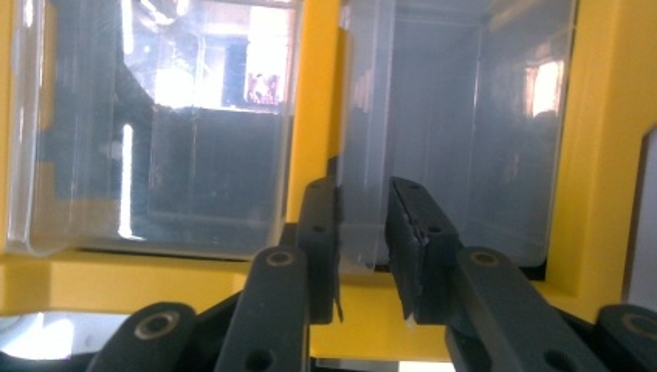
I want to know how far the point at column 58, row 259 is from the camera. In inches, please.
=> 3.8 in.
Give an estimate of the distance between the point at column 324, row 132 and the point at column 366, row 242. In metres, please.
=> 0.033 m.
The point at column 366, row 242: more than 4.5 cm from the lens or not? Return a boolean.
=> True
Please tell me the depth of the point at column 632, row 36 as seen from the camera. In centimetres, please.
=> 11.4 cm.
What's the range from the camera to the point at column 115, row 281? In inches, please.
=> 3.8 in.
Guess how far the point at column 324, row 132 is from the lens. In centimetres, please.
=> 9.4 cm.
